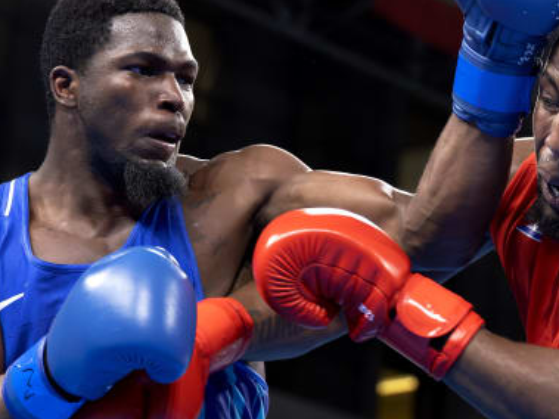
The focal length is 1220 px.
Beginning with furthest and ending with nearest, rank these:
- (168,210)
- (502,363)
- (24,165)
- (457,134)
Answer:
(24,165), (168,210), (457,134), (502,363)

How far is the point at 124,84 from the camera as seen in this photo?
2.53 metres

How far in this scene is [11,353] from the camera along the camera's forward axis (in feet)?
7.94

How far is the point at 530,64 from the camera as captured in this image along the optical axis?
2.06m

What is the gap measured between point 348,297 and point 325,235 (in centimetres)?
11

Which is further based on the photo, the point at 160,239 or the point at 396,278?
the point at 160,239

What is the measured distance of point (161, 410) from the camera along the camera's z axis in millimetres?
1932

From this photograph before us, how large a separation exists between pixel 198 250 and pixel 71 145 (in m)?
0.37

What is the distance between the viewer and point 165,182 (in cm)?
250

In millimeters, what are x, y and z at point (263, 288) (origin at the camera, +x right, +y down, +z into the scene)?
(-26, 127, 1975)

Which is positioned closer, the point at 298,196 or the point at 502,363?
the point at 502,363

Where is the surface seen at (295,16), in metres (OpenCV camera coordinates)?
(0.11, -1.28, 8.12)

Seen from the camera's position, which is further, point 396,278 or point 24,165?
point 24,165

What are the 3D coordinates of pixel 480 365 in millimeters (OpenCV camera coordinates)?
(293, 228, 1777)

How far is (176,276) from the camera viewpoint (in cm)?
196

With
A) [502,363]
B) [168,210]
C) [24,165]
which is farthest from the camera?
[24,165]

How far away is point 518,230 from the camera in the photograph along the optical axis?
2183mm

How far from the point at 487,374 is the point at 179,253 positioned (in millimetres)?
892

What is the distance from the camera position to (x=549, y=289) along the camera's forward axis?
83.6 inches

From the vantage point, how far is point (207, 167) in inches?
106

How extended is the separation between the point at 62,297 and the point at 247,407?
0.44 m

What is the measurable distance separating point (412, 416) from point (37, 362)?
7759mm

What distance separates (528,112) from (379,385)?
24.7ft
